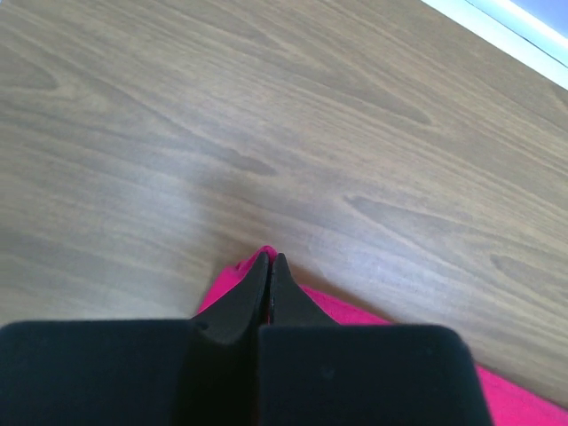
[INFO] camera range to the spot at pixel (354, 43): 23 centimeters
[INFO] foreground pick, the spot at pixel (519, 303) vs the spot at pixel (240, 225): the spot at pixel (240, 225)
[INFO] the spot at pixel (252, 67) camera distance: 22 centimeters
[INFO] depth to the spot at pixel (68, 41): 20 centimeters
